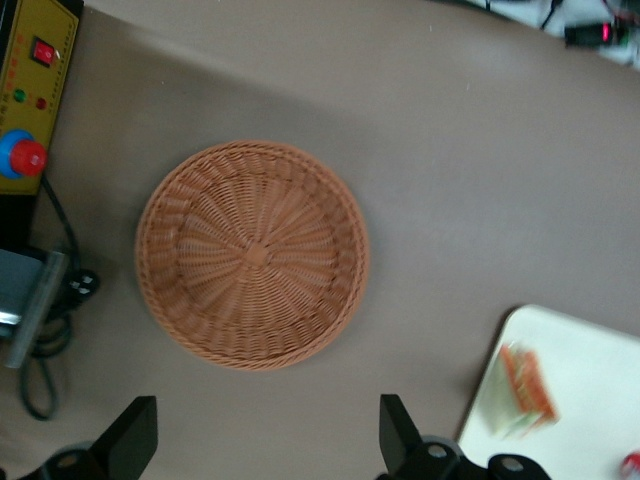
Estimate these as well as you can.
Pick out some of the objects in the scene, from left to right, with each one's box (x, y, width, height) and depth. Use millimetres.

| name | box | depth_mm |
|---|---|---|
| yellow control box | [0, 0, 79, 195] | 429 |
| brown wicker basket | [136, 141, 233, 229] | 525 |
| white tray | [459, 306, 181, 174] | 581 |
| wrapped sandwich | [487, 345, 72, 92] | 506 |
| black electronic device | [564, 22, 66, 26] | 501 |

